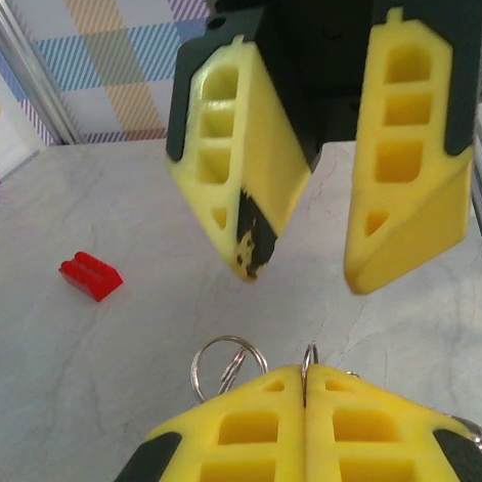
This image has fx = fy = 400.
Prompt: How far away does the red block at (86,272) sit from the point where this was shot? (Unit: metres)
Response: From where the picture was taken, the red block at (86,272) is about 0.404 metres away.

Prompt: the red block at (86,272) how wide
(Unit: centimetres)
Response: In reality, the red block at (86,272) is 3.3 centimetres wide.

